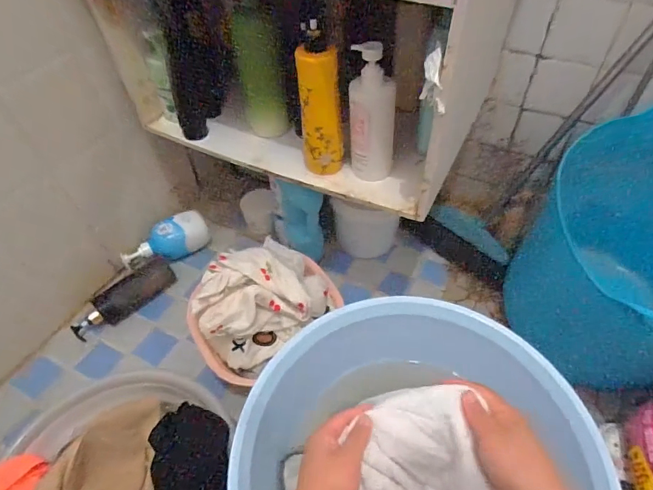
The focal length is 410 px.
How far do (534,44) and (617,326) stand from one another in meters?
0.562

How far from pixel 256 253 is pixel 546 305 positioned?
23.49 inches

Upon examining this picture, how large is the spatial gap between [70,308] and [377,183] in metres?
0.754

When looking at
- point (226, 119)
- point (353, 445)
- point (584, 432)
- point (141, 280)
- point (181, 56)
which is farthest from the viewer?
point (141, 280)

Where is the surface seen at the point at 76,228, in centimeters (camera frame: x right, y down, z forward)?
(-55.3, -3.6, 92.8)

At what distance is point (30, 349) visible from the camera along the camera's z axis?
0.875 meters

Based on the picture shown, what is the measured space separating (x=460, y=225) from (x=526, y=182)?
0.184 m

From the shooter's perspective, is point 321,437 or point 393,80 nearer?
point 321,437

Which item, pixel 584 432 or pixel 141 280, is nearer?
pixel 584 432

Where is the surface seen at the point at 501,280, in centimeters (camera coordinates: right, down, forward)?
(40.7, 8.3, 93.7)

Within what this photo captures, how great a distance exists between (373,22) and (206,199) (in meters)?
0.758

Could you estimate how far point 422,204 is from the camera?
609 millimetres

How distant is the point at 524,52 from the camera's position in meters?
0.816

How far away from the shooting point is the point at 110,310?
902 mm

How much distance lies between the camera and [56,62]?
798mm

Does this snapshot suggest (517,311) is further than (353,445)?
Yes

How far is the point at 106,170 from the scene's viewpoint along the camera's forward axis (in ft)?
3.128

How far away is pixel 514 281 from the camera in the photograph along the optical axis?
2.887 feet

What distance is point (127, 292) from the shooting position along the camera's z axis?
92.0 centimetres

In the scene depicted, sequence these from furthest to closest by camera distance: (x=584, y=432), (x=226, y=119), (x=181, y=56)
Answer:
(x=226, y=119)
(x=181, y=56)
(x=584, y=432)

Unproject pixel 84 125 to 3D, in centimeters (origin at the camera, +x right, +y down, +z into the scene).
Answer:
(-50.9, -25.1, 88.3)

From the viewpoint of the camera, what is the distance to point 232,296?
0.691 metres

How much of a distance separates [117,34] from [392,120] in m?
0.506
